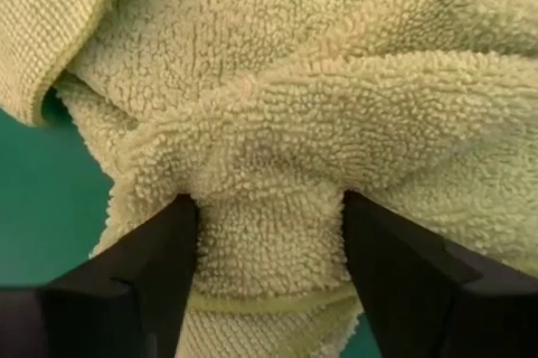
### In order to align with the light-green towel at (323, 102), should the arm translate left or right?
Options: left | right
right

